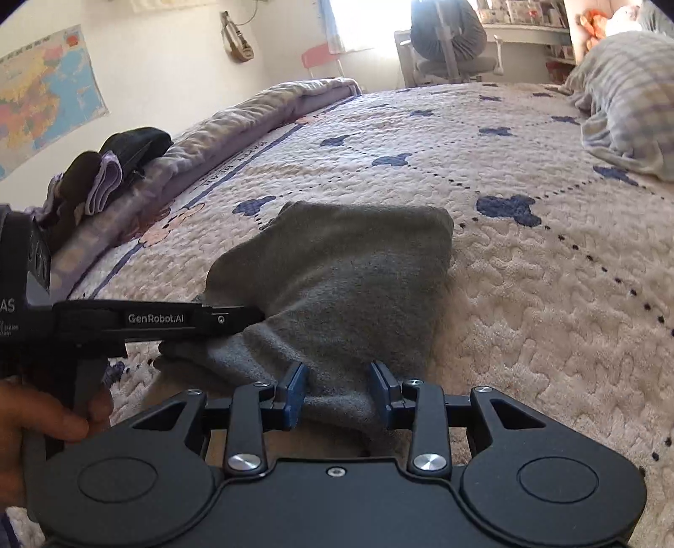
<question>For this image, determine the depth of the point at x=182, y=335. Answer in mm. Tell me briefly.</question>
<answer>The point at x=182, y=335 lies at roughly 169 mm from the camera.</answer>
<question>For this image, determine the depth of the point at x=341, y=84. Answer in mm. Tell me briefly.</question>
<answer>The point at x=341, y=84 lies at roughly 1017 mm from the camera.</answer>
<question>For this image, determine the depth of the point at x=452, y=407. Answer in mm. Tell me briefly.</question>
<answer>The point at x=452, y=407 lies at roughly 86 mm from the camera.</answer>
